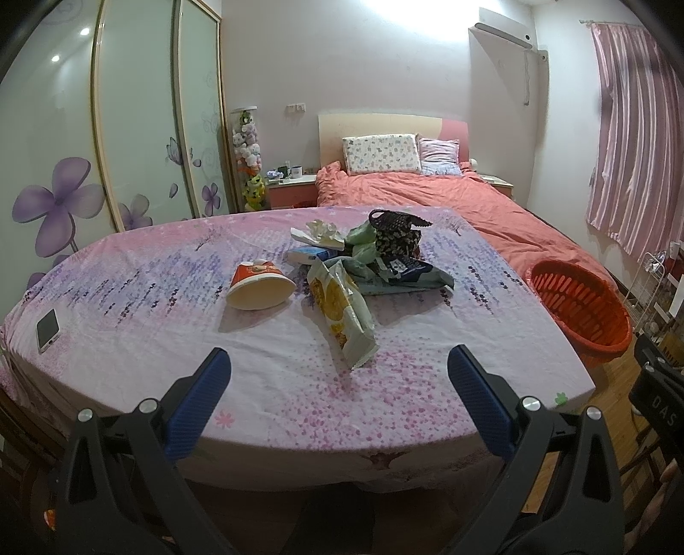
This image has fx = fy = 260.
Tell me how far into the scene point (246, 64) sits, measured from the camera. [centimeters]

Roughly 169.6 cm

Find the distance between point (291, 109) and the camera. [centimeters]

Roughly 201.6 cm

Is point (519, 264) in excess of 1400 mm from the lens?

No

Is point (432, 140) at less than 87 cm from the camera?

No

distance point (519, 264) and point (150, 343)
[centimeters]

Roughly 114.2 cm

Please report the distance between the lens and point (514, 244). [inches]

Roughly 40.9 in

